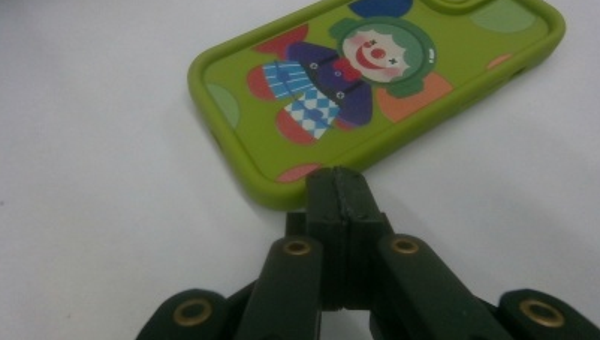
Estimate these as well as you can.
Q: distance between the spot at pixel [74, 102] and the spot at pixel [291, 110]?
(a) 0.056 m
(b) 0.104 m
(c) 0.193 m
(b)

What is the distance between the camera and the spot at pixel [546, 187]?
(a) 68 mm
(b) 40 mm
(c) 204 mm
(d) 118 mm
(d)

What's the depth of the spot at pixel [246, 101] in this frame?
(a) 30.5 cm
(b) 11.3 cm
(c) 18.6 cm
(b)

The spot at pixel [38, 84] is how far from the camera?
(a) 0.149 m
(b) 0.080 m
(a)

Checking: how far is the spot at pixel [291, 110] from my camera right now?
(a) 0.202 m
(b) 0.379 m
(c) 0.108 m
(c)

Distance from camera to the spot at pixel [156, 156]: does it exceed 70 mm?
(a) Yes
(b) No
(a)

